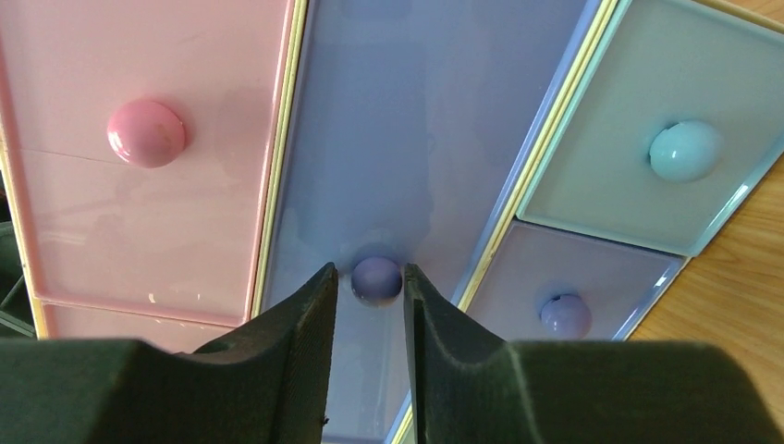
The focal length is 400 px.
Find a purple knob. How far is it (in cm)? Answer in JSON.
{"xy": [564, 314], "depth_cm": 15.9}
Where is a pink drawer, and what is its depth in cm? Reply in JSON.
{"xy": [142, 235], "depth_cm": 13.7}
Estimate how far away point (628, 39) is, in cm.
11.0
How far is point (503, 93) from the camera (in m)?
0.120
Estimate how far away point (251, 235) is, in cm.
13.9
